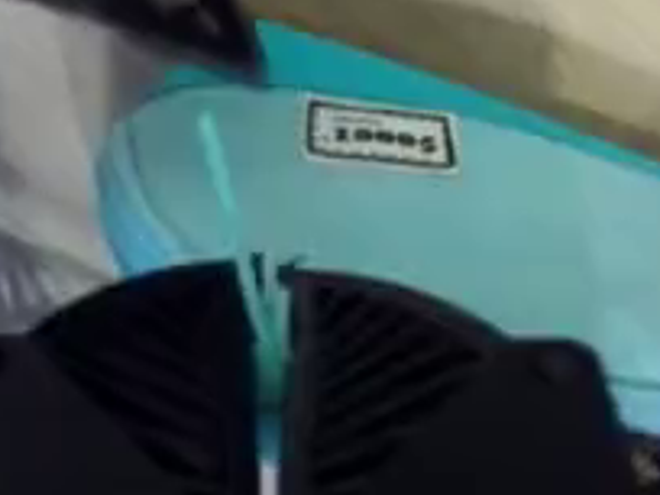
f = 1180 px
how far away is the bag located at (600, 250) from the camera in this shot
About 24.1 cm.
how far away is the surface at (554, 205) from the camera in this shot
About 24.6 cm.
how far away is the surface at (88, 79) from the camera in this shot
About 28.8 cm.
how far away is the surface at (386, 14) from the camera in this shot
About 28.6 cm.
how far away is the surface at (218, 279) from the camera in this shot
About 16.5 cm.
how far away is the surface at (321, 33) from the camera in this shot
About 28.7 cm.
